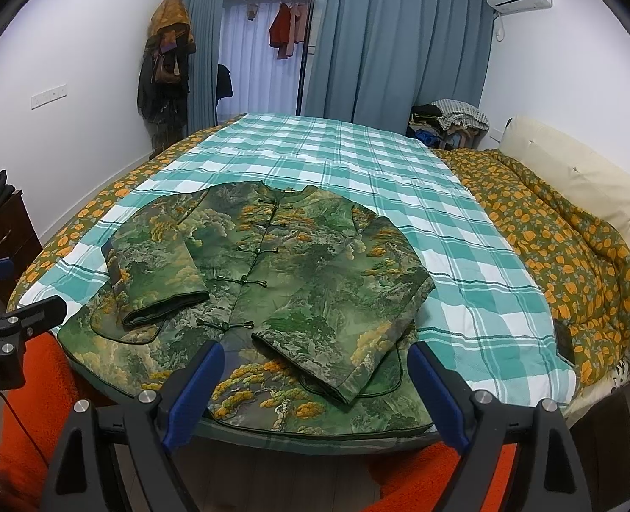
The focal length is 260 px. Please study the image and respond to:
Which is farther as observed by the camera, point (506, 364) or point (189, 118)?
point (189, 118)

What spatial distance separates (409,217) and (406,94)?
6.785ft

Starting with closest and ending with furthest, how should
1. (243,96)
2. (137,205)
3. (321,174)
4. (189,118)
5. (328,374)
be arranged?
1. (328,374)
2. (137,205)
3. (321,174)
4. (189,118)
5. (243,96)

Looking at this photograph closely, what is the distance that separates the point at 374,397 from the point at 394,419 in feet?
0.12

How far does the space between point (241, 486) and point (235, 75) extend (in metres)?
4.08

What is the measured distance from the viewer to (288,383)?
0.922ft

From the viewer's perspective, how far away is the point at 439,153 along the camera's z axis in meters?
1.62

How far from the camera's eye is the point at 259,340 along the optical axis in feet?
0.99

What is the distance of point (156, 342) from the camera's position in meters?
0.28

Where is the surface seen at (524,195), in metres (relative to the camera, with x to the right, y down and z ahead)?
(0.945, -0.288, 0.892)

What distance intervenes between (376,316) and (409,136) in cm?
250.7

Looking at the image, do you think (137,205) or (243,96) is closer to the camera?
(137,205)

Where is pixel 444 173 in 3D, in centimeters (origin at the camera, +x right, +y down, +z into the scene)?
(65.7, -42.5, 118.3)

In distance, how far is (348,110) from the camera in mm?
2358

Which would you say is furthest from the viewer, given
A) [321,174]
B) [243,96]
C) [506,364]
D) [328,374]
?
[243,96]

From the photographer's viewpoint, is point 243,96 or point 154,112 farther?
point 243,96

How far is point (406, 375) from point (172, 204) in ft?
1.82

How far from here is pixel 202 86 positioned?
2.25m

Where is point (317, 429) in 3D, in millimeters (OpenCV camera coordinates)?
(3, 193, 248)

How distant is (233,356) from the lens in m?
0.29

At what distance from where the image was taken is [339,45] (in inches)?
75.08

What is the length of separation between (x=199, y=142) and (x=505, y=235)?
1309 millimetres

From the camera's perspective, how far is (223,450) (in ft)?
1.71
